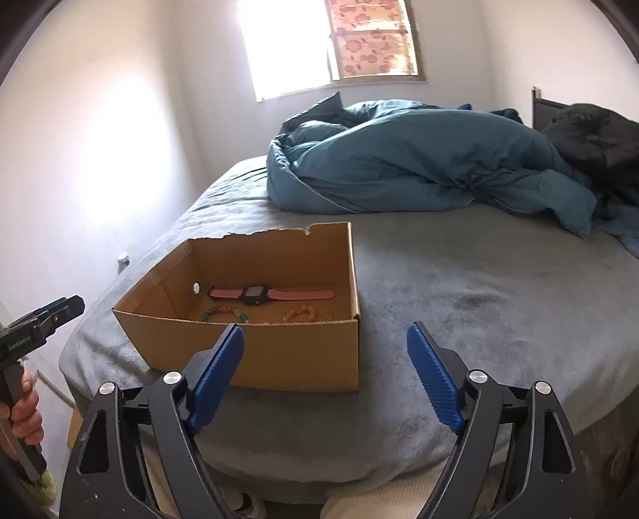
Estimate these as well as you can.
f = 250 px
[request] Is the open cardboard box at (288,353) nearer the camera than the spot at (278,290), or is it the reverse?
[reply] open cardboard box at (288,353)
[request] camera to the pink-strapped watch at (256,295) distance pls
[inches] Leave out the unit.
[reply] 15.6
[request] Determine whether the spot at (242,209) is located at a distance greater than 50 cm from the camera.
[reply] Yes
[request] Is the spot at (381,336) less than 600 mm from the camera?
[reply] Yes
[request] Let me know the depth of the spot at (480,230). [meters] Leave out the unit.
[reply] 0.512
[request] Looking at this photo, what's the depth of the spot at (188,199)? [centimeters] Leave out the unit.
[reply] 184.1
